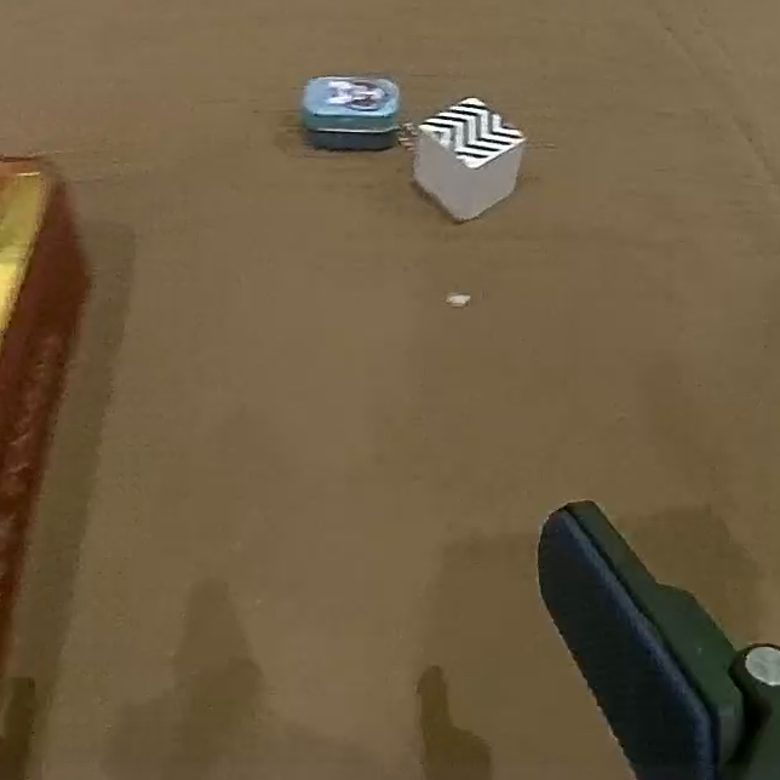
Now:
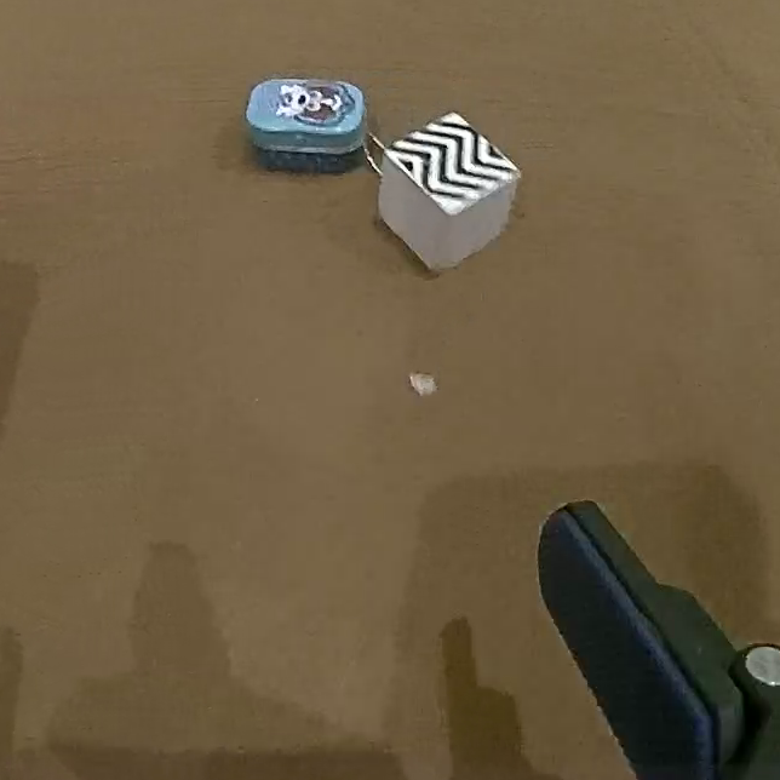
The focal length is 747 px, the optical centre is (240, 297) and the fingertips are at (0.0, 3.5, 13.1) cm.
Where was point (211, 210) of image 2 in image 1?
[275, 178]
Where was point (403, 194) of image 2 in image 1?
[434, 159]
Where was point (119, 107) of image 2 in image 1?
[188, 102]
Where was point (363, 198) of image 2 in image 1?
[401, 167]
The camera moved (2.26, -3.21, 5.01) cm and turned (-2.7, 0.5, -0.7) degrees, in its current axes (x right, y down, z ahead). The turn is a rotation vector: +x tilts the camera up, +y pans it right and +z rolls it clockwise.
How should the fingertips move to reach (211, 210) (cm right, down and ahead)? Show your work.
Same point in image 1: (275, 178)
Lens distortion: small
Corrected for the turn = (275, 178) rotated by (2.7, -0.5, 0.7) degrees = (270, 142)
Parallax in y = 142 − 210 = -68 px
Pixels from centre = 142 − 297 = -155 px
Depth = (focal length × move down − pixels from centre × move ahead) ÷ parallax = (747 × (-3.21) − (-155) × 5.01) ÷ (-68) = (-2397.87 − (-776.55)) ÷ (-68) = -1621.32 ÷ (-68) = 23.8 cm
Right of the camera = (x − centre x) × depth ÷ focal length = (211 − 240) × 23.8 ÷ 747 = -0.9 cm
Down from the camera = (y − centre y) × depth ÷ focal length = (210 − 297) × 23.8 ÷ 747 = -2.8 cm
Offset = (right, down, depth) − fingertips = (-0.9, -2.8, 23.8) − (0.0, 3.5, 13.1) = (-0.9, -6.3, 10.7) cm
Would the fingertips close on that exact spot? no
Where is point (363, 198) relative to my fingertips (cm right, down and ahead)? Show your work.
Same point in image 1: (401, 167)
Lens distortion: small
Corrected for the turn = (401, 167) rotated by (2.7, -0.5, 0.7) degrees = (397, 133)
Parallax in y = 133 − 198 = -65 px
Pixels from centre = 133 − 297 = -164 px
Depth = (focal length × move down − pixels from centre × move ahead) ÷ parallax = (747 × (-3.21) − (-164) × 5.01) ÷ (-65) = (-2397.87 − (-821.64)) ÷ (-65) = -1576.23 ÷ (-65) = 24.2 cm
Right of the camera = (x − centre x) × depth ÷ focal length = (363 − 240) × 24.2 ÷ 747 = 4.0 cm
Down from the camera = (y − centre y) × depth ÷ focal length = (198 − 297) × 24.2 ÷ 747 = -3.2 cm
Offset = (right, down, depth) − fingertips = (4.0, -3.2, 24.2) − (0.0, 3.5, 13.1) = (4.0, -6.7, 11.1) cm
Would the fingertips close on that exact spot? no
